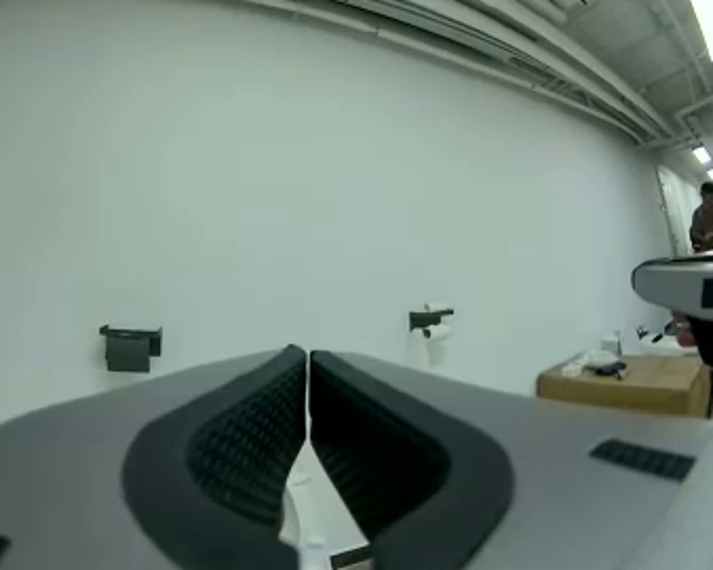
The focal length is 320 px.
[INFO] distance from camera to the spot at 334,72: 1260 mm.
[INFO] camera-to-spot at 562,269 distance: 1964 mm.
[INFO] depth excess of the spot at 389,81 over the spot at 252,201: 331 mm.
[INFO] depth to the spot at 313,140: 1197 mm.
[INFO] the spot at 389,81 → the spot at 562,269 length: 1605 mm.
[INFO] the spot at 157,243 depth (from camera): 923 mm.
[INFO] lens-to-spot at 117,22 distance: 786 mm.
